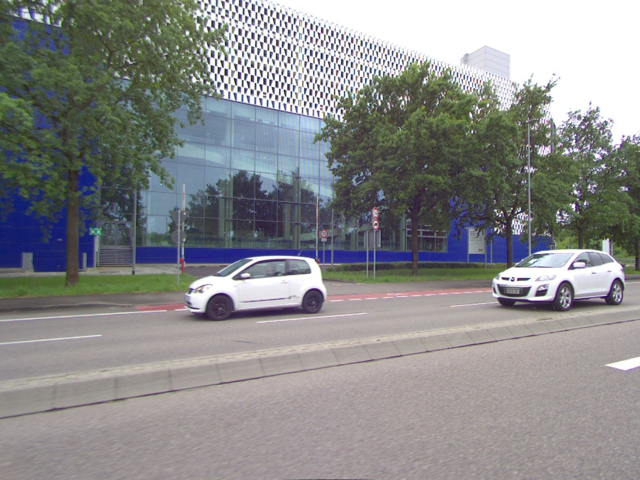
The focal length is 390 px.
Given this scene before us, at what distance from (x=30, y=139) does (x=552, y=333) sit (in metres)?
16.9

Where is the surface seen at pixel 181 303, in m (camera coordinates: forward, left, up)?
(12.33, 4.27, -1.88)

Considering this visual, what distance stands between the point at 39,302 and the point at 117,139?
7649 millimetres

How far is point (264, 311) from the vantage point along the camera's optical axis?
999 cm

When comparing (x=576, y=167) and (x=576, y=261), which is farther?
(x=576, y=167)

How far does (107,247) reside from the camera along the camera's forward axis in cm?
3477

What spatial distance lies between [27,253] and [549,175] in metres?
37.4

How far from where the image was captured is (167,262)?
3674 cm

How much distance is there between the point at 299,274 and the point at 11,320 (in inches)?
256

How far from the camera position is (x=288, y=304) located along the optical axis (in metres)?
10.1

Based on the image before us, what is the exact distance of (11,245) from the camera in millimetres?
27861

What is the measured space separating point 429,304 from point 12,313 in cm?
1105

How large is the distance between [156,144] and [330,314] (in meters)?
16.1

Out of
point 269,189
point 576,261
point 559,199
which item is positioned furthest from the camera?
point 269,189

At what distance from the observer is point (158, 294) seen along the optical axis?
557 inches

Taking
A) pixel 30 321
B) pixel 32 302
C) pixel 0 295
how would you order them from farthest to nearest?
1. pixel 0 295
2. pixel 32 302
3. pixel 30 321

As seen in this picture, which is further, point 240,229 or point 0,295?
point 240,229

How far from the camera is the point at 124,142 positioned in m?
17.2

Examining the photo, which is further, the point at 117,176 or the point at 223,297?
the point at 117,176

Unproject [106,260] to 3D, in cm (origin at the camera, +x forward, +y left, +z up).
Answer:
(3316, 1766, -163)

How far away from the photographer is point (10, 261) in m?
27.8

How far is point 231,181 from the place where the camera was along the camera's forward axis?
2358 inches

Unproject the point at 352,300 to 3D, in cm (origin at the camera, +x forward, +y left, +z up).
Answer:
(1294, -106, -192)
